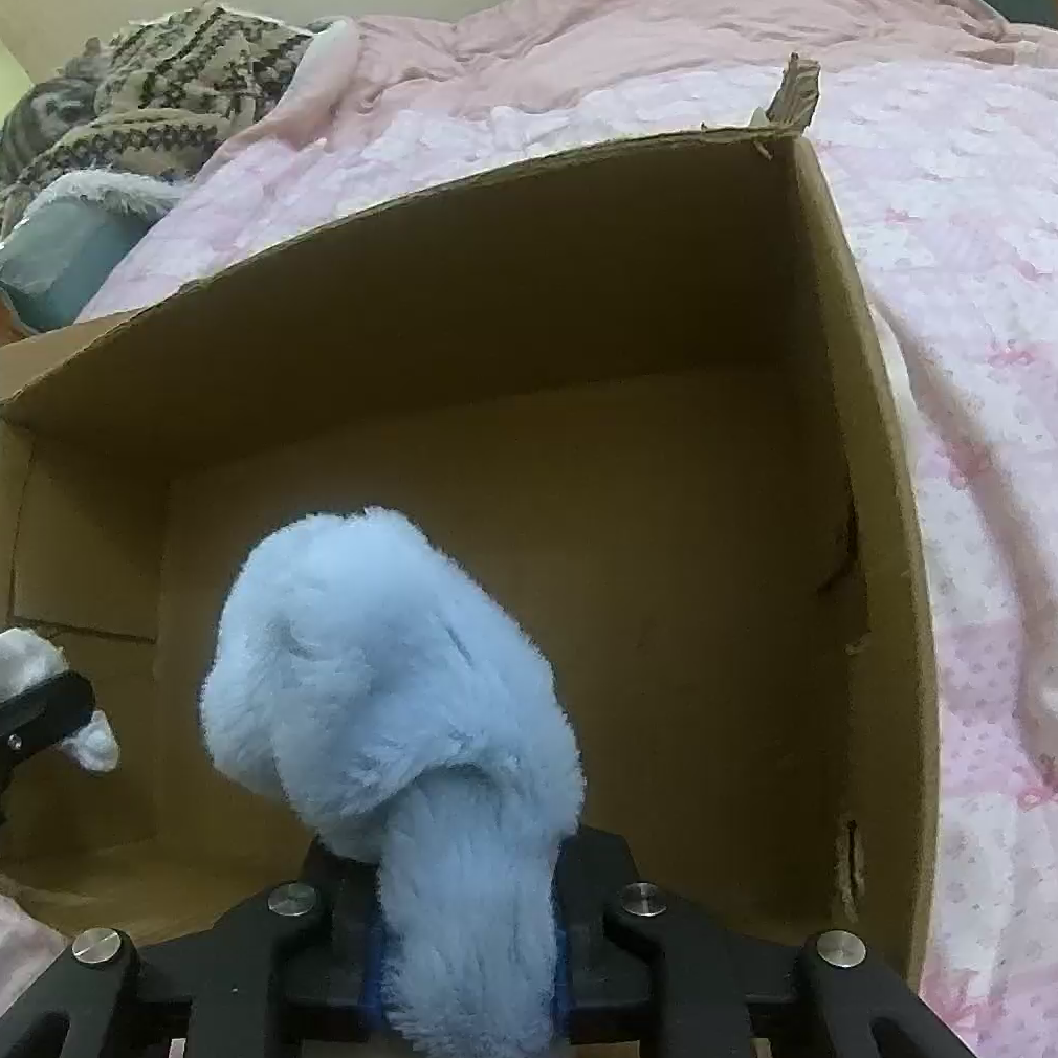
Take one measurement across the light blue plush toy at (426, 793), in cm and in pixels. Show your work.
True span ≈ 3.8 cm
Edges: (336, 855), (560, 703)
Apparent span = √((560 - 336)² + (855 - 703)²) = 271 px
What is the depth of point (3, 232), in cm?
45.8
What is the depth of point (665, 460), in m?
0.20
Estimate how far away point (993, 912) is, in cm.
12.5
